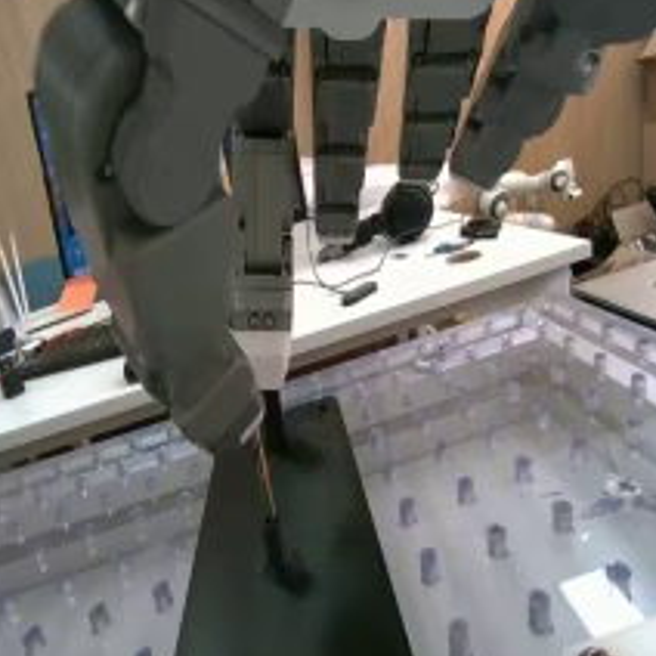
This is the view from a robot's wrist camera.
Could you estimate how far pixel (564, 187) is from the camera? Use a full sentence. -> Pixel (564, 187) has a depth from the camera of 92.3 inches.
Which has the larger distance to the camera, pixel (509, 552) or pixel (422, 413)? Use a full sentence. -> Between pixel (509, 552) and pixel (422, 413), the one lying at greater depth is pixel (422, 413).
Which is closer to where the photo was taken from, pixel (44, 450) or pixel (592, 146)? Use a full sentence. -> Pixel (44, 450) and pixel (592, 146) differ in depth, and the closer of them is pixel (44, 450).
